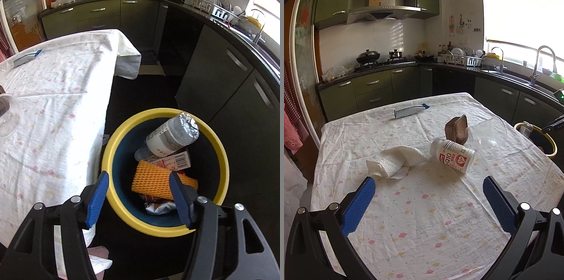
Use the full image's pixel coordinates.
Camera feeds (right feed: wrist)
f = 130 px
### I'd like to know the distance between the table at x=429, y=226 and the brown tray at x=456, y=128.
Just about 20.1 centimetres.

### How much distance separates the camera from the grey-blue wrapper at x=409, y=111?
Looks like 42.9 centimetres.

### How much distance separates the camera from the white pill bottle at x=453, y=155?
The camera is 23.0 centimetres from the white pill bottle at x=453, y=155.

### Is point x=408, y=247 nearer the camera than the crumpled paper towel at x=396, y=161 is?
yes

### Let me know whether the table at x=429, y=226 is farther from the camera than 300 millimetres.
no

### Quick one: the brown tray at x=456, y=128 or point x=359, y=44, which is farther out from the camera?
point x=359, y=44

